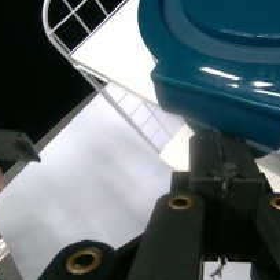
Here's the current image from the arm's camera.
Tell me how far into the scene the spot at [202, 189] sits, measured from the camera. about 7.7 cm
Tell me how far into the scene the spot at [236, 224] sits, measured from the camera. about 7.7 cm
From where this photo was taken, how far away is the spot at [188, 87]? about 9.6 cm
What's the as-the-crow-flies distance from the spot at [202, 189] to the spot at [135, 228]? about 32.9 cm
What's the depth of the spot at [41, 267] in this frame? about 43.2 cm
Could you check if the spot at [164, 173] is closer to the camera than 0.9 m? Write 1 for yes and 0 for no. 1
